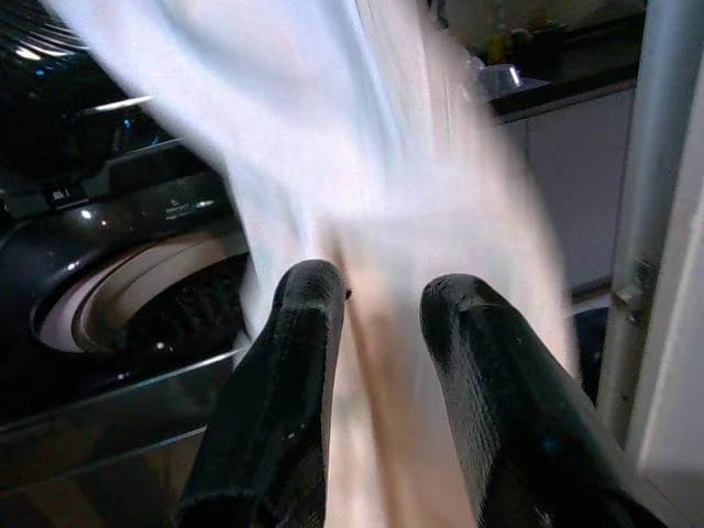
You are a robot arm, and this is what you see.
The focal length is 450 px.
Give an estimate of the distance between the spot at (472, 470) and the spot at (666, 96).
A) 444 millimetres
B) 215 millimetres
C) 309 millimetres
C

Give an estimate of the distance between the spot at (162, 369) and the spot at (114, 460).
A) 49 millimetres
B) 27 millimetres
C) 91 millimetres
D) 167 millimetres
C

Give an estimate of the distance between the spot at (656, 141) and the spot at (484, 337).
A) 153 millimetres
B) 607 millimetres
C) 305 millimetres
C

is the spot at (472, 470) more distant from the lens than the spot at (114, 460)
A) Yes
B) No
B

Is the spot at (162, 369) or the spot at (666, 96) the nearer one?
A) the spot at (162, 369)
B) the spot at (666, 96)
B

